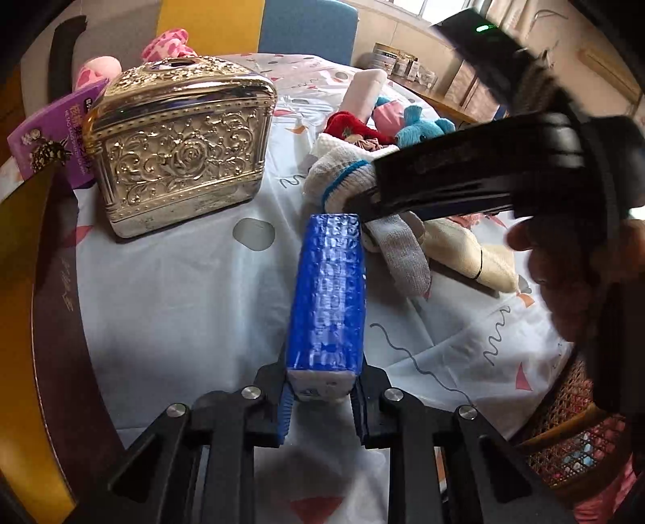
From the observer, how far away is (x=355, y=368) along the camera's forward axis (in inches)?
3.24

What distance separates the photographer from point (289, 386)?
91mm

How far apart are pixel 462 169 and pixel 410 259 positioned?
0.280 ft

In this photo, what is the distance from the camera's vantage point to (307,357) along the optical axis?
8.4 cm

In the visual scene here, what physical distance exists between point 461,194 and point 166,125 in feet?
0.485

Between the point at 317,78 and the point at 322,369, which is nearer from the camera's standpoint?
the point at 322,369

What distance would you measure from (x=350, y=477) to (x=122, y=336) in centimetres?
14.2

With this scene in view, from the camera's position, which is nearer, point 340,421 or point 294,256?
point 340,421

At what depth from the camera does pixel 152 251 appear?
0.137 meters

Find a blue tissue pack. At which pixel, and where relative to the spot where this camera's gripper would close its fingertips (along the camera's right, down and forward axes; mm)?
[327,294], offset (3, -29, -34)

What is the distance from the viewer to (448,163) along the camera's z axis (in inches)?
2.89

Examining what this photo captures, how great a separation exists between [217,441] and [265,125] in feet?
0.544

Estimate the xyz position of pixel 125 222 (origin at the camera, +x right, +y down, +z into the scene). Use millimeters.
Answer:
(-126, -37, 119)

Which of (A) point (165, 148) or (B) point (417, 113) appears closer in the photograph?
(A) point (165, 148)

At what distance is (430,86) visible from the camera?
3.318 ft

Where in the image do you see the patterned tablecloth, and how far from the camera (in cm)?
(182, 306), 12.3 cm

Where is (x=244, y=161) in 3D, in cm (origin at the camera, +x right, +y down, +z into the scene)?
(-5.1, -8.0, 14.6)

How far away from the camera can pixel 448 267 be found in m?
0.191

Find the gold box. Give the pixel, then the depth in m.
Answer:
(182,149), 0.110 m

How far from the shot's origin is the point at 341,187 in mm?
160
